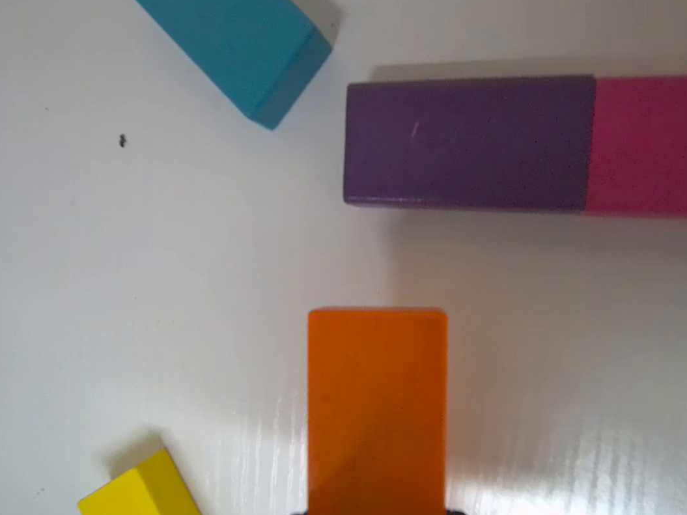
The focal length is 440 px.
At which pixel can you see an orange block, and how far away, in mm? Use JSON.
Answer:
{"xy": [377, 415], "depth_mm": 82}

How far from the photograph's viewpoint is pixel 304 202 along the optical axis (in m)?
0.136

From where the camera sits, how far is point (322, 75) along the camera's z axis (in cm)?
13.7

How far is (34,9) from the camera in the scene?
0.544ft

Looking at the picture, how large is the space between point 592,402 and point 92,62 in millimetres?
188

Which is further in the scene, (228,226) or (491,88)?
(228,226)

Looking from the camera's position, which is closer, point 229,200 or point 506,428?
point 506,428

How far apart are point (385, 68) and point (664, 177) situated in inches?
3.03

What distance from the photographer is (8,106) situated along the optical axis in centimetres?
16.9

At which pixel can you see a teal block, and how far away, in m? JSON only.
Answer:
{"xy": [224, 15], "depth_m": 0.132}

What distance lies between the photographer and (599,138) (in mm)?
103

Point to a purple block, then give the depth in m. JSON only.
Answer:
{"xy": [468, 144], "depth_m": 0.111}

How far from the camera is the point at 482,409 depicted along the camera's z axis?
4.91 inches

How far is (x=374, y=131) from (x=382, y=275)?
0.038 meters

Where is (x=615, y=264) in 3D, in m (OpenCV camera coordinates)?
(0.073, 0.002, 0.115)

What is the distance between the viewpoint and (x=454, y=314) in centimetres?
12.6

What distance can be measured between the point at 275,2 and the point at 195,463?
5.42 inches

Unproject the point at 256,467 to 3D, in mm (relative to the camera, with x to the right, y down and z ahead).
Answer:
(-29, 66, 143)

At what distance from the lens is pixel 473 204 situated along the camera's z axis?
11.0 centimetres

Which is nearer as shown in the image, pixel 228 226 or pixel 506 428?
pixel 506 428
